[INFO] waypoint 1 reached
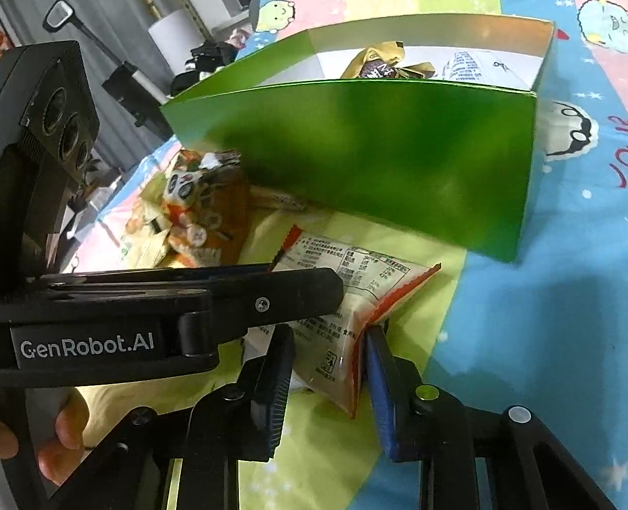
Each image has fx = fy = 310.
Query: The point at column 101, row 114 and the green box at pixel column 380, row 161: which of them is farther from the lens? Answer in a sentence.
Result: Of the point at column 101, row 114 and the green box at pixel column 380, row 161, the one sitting further away is the point at column 101, row 114.
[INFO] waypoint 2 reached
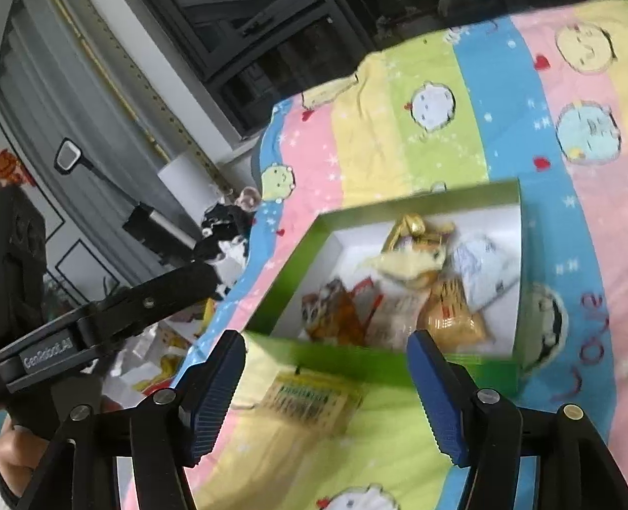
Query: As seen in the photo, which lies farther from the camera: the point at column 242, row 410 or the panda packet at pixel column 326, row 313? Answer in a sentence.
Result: Of the point at column 242, row 410 and the panda packet at pixel column 326, row 313, the one farther from the camera is the point at column 242, row 410.
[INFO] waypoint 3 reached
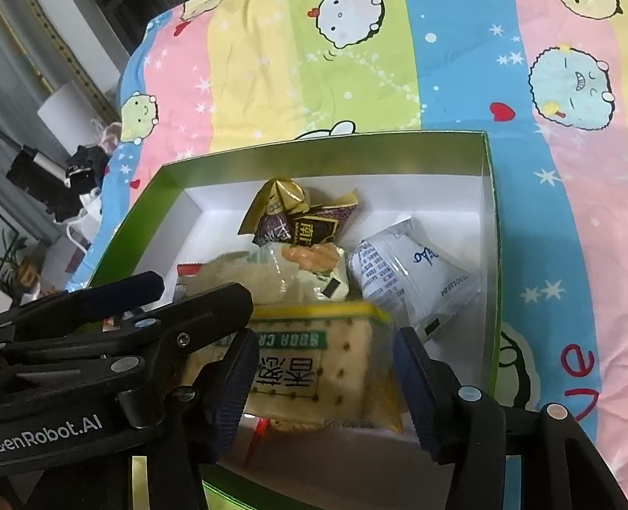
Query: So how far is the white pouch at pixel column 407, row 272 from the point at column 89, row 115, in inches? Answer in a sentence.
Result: The estimated distance from the point at column 89, row 115 to the white pouch at pixel column 407, row 272 is 41.6 in.
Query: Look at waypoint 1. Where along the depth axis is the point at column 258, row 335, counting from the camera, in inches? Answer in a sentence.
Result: From the lens, the point at column 258, row 335 is about 5.8 in away.
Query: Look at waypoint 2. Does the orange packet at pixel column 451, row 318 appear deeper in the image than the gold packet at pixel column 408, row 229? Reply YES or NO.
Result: NO
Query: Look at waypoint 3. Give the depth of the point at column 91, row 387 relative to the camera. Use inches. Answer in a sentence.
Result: Relative to the camera, the point at column 91, row 387 sits at a depth of 2.1 in.
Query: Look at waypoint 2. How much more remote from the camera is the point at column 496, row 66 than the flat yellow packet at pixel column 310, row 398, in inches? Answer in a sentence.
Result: From the camera, the point at column 496, row 66 is more distant than the flat yellow packet at pixel column 310, row 398 by 2.3 in.
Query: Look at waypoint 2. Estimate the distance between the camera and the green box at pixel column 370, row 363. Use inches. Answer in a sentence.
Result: The image puts the green box at pixel column 370, row 363 at a depth of 9.2 in.
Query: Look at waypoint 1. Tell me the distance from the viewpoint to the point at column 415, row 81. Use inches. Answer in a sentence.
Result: By my estimate, the point at column 415, row 81 is 3.1 in from the camera.
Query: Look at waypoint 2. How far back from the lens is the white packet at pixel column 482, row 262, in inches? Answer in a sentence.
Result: The depth at the white packet at pixel column 482, row 262 is 10.0 in.
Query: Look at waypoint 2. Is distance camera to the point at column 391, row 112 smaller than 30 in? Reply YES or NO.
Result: YES
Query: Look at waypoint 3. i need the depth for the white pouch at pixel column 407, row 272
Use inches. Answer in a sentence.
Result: The camera is separated from the white pouch at pixel column 407, row 272 by 5.8 in.
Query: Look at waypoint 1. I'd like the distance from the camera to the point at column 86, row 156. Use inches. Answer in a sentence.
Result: By my estimate, the point at column 86, row 156 is 4.7 in from the camera.
